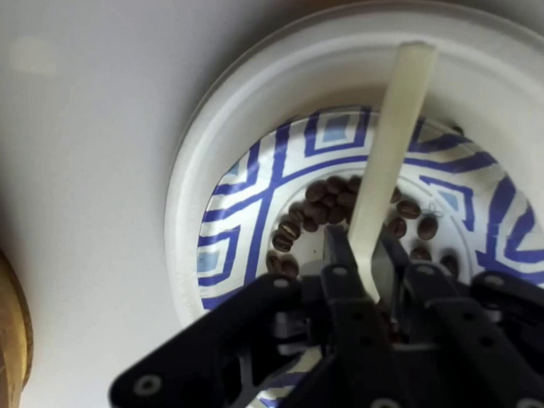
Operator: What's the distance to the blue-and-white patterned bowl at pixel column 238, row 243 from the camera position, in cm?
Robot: 19.6
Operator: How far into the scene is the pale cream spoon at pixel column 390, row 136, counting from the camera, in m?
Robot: 0.136
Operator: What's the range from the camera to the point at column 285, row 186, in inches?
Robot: 7.7
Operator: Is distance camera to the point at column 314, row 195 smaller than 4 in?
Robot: Nope
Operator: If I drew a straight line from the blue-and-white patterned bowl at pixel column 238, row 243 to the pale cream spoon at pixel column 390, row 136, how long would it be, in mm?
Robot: 91
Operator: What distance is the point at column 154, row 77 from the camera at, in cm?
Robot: 23.8
